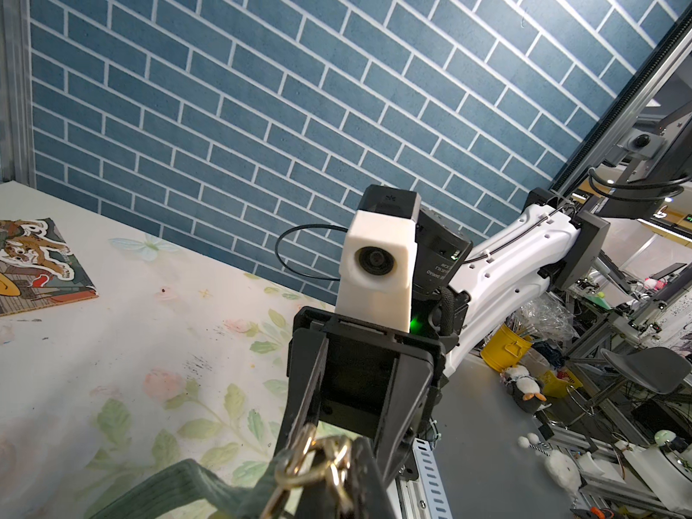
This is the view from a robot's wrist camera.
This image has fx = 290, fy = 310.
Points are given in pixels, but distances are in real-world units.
Going straight from the point at (43, 460) to the point at (187, 386) covers 0.143m.
Going straight from the point at (56, 109) to the point at (579, 256) covers 0.860m.
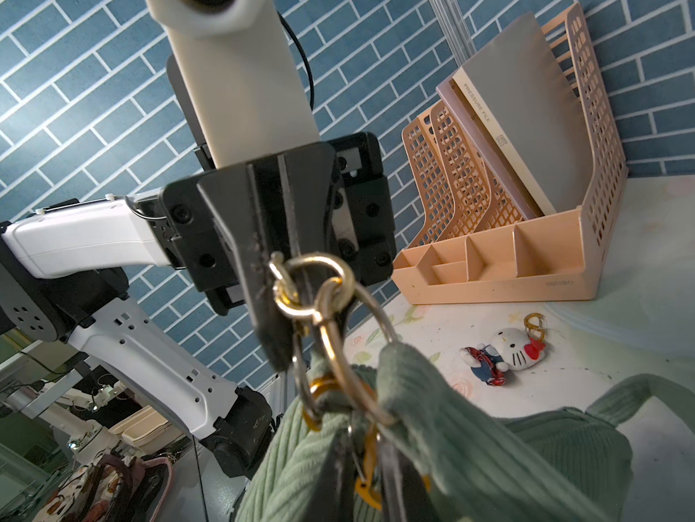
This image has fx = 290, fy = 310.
Going straight from the point at (125, 41) to the point at (72, 146) covers 0.206m.
Going straight from the point at (51, 299) to the point at (685, 92) covers 0.823m.
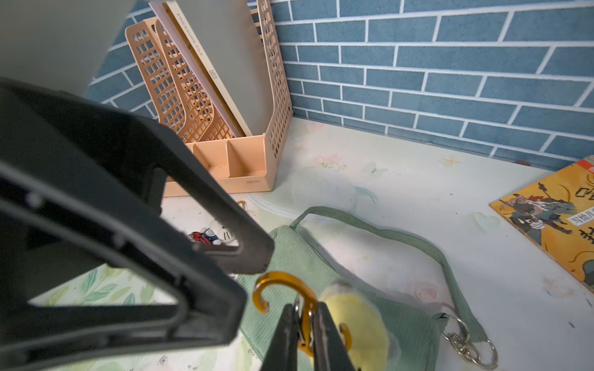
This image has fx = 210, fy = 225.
Going straight from the point at (530, 279) to the point at (469, 112) covers 0.287m.
Going straight from the point at (257, 189) to the point at (430, 313) covers 0.349m.
